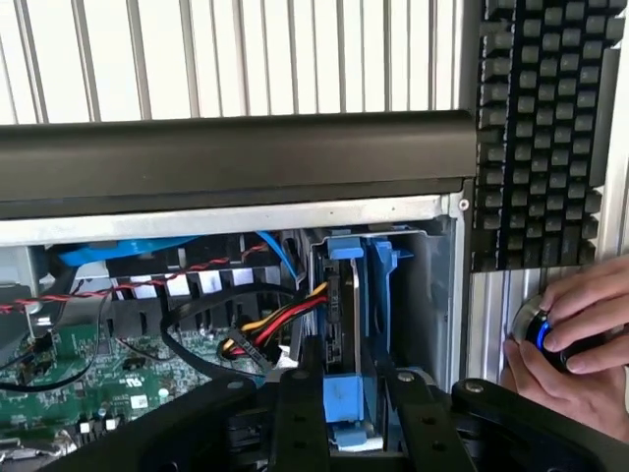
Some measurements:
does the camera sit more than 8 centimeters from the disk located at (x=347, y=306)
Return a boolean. True
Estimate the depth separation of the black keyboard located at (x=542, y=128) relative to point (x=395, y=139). Estimated 15.6 centimeters.
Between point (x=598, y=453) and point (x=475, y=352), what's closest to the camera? Point (x=598, y=453), by the look of it.
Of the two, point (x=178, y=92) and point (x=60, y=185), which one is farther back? Point (x=178, y=92).
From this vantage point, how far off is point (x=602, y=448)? Its depth is about 7.5 centimeters.
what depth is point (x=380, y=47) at It's roughly 33.1 centimeters from the lens.
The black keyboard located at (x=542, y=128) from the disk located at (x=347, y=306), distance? Close to 25.1 centimeters.
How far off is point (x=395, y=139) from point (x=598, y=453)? Roughly 12.9 centimeters in a straight line.
